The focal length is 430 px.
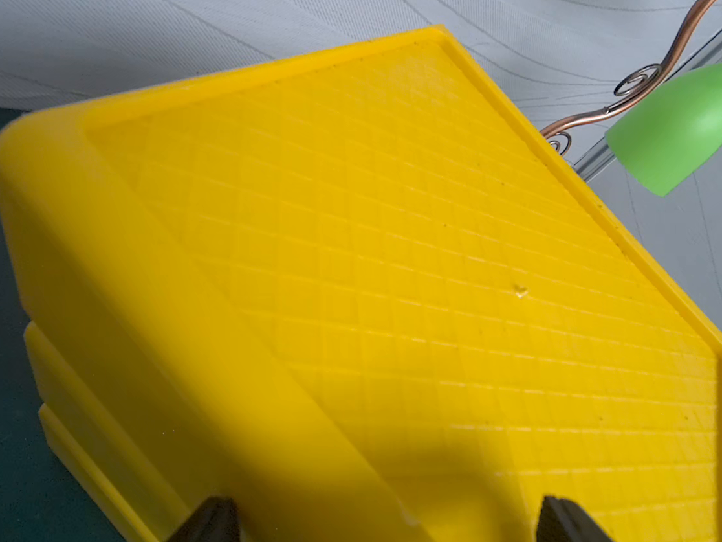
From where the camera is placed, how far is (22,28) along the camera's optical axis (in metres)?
0.303

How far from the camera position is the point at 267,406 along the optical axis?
0.239ft

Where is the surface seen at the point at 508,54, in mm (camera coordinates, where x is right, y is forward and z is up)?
(167, 480, 227)

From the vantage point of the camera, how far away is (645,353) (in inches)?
5.93

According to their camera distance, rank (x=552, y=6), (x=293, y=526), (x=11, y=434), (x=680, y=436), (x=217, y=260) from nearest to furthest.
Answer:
(x=293, y=526)
(x=217, y=260)
(x=680, y=436)
(x=11, y=434)
(x=552, y=6)

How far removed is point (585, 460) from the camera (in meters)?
0.110

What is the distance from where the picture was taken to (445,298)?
0.116 metres

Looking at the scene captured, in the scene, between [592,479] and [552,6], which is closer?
[592,479]

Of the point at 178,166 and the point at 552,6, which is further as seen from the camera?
the point at 552,6

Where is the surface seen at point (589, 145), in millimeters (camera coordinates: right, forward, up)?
(398, 727, 203)

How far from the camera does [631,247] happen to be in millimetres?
178

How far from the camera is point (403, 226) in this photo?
0.121m

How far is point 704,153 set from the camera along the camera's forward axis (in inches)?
13.94

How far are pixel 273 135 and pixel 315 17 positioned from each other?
0.298m

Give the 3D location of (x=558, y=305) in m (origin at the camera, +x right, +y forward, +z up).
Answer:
(0.066, 0.139, -0.011)

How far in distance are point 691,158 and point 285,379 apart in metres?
0.427

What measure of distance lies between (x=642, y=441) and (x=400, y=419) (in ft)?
0.282

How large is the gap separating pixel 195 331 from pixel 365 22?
1.228 feet

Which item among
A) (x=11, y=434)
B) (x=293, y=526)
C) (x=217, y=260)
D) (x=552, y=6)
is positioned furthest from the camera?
(x=552, y=6)

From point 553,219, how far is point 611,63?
0.518m

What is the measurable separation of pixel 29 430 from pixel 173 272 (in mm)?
227

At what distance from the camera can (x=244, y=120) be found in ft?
0.369
